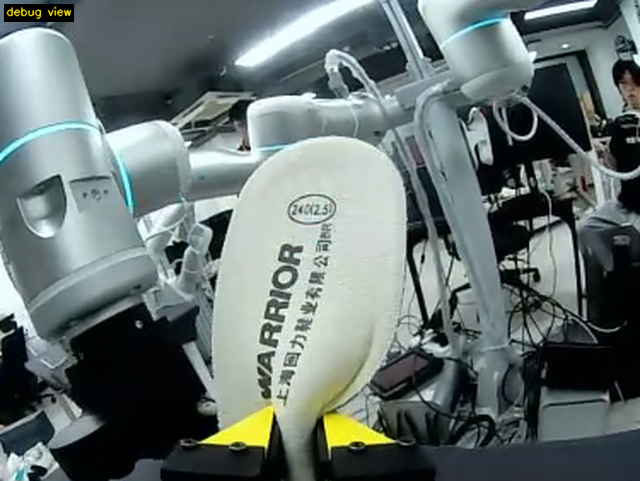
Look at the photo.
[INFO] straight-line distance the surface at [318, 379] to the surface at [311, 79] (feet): 19
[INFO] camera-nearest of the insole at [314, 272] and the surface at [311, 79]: insole at [314, 272]
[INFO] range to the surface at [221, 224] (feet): 11
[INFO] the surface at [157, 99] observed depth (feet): 16
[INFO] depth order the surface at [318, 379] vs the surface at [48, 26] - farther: surface at [48, 26]
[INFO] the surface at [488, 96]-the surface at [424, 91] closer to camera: surface at [488, 96]
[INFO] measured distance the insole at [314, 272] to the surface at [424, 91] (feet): 3
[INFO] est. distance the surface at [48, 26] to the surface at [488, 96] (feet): 11
